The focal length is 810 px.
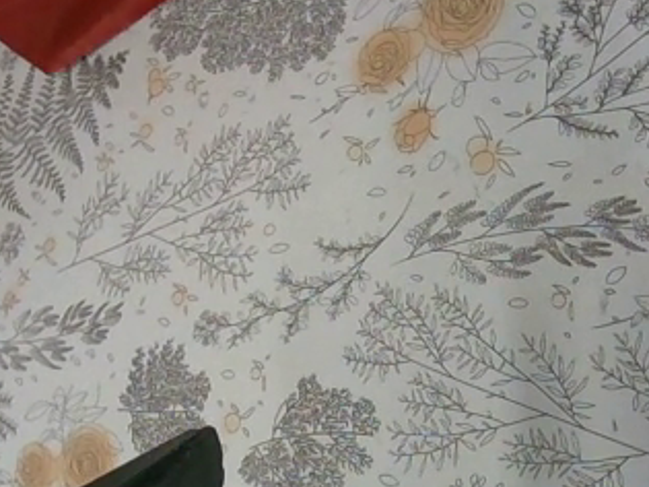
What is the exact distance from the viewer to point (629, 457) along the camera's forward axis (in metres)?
0.268

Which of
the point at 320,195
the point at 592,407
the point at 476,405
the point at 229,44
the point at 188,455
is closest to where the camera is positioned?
the point at 188,455

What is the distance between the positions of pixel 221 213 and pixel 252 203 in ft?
0.063

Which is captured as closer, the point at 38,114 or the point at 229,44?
the point at 229,44

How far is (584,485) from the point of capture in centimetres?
27.5

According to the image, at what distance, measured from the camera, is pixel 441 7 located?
0.361 metres

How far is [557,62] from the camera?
0.322m

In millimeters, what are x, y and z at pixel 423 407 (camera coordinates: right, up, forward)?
(40, -66, 320)

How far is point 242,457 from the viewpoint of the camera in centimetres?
36.8

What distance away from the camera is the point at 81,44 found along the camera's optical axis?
49.5 centimetres

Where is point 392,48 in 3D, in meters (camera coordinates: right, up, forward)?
(0.031, 0.086, 0.371)

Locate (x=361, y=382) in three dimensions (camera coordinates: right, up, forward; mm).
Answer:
(16, -59, 340)

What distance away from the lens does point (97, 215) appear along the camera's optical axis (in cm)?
46.1

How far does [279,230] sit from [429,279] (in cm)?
8.5

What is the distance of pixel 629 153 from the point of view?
29.5 centimetres

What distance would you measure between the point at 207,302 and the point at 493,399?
0.158 metres

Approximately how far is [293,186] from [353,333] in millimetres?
79

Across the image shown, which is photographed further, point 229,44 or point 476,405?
point 229,44

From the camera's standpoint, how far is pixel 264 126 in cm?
40.5

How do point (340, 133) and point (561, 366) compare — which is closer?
point (561, 366)

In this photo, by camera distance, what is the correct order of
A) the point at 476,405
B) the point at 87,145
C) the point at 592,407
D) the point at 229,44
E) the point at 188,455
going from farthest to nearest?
the point at 87,145 > the point at 229,44 > the point at 476,405 > the point at 592,407 > the point at 188,455

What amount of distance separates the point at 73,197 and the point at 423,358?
9.56 inches
